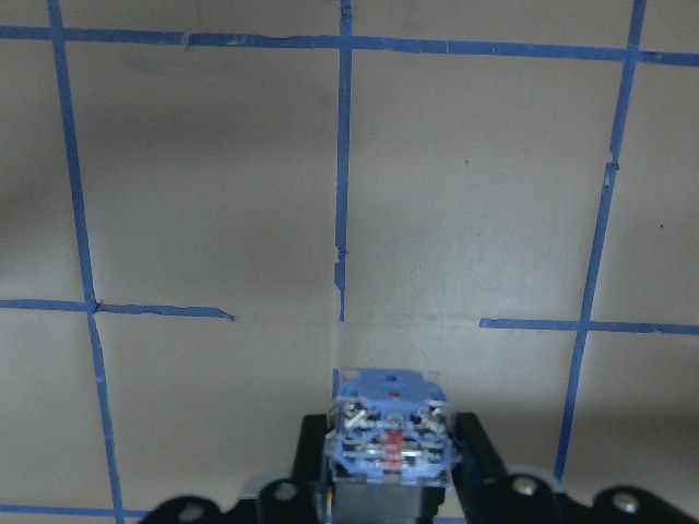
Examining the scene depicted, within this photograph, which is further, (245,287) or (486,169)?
(245,287)

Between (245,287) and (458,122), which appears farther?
(245,287)

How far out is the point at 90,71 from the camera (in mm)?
425

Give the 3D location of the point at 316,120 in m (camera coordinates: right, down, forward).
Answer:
(-0.034, -0.120, 0.437)

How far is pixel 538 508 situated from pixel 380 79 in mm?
382

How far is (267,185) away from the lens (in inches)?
17.83

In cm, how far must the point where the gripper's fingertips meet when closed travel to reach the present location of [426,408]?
2.3

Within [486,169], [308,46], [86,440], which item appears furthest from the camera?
[86,440]

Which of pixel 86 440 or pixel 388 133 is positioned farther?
pixel 86 440

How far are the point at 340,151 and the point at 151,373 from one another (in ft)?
0.958

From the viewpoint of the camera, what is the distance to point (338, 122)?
1.436 feet

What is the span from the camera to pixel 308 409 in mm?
520

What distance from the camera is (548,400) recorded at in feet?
1.699

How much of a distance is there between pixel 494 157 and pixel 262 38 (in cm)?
22.2

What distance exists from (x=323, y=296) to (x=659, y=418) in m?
0.374

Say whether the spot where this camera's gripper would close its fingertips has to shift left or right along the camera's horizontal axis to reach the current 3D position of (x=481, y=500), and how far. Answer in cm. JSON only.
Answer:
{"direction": "right", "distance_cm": 2.0}

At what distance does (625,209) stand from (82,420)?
576 mm

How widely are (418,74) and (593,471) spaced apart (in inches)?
17.77

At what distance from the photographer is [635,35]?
0.418 m

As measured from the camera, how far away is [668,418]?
525 millimetres

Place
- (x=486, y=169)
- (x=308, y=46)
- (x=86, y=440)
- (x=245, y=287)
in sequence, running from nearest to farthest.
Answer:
(x=308, y=46)
(x=486, y=169)
(x=245, y=287)
(x=86, y=440)

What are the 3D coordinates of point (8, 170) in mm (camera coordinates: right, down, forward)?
(-311, -79, 449)

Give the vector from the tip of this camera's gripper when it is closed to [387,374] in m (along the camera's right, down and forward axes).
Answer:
(0.000, -0.021, 0.010)

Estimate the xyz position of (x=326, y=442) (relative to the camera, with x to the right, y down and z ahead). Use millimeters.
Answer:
(-8, 52, 142)

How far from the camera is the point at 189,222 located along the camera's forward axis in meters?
0.463

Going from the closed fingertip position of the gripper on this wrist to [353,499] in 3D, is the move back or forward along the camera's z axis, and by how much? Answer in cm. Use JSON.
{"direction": "back", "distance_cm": 2.1}

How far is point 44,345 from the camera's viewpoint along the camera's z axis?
498 millimetres
